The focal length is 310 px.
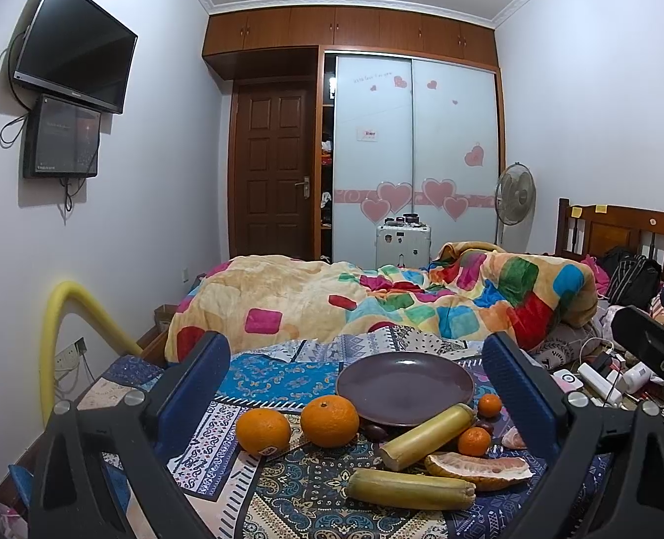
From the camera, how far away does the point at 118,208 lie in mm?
1260

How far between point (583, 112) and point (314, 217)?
197.9cm

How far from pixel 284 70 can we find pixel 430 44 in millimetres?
1353

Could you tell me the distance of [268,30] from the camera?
1.86 m

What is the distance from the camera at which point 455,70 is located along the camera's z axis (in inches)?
77.00

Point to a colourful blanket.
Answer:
(380, 309)

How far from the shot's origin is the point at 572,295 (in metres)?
0.63

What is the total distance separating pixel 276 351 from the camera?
62.4 centimetres

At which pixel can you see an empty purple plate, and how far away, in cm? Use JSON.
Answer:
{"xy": [405, 385], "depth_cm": 41.8}

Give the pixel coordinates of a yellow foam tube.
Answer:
(48,340)

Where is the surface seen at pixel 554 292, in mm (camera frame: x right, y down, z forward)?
(594, 73, 655)

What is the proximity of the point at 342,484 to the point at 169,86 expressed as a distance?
222.5cm

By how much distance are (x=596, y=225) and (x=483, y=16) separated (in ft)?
6.84

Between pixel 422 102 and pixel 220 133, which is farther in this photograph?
pixel 220 133

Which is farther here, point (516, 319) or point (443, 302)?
point (443, 302)

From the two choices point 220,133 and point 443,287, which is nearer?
point 443,287

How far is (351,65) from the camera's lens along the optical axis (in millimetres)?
1993

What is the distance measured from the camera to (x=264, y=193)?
9.150ft

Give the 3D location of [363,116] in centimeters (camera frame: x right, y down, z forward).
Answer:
(22.7, -116.1, 209.3)

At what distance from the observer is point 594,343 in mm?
669
